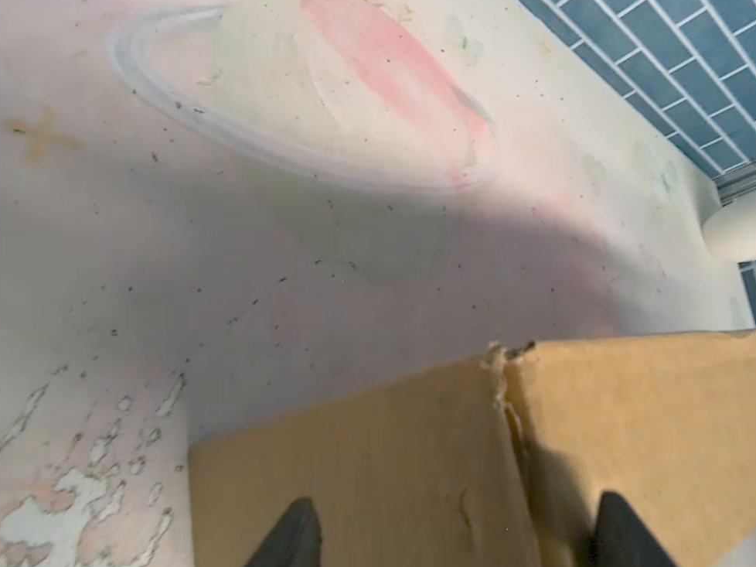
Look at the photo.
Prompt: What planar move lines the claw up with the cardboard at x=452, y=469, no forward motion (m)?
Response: left 0.000 m / up 0.005 m

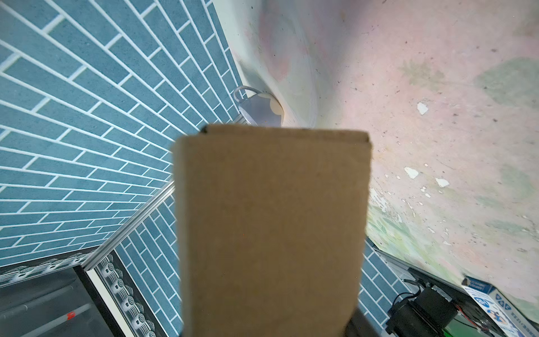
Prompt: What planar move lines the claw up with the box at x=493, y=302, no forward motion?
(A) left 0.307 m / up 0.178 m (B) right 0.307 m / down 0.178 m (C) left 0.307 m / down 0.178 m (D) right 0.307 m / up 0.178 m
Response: B

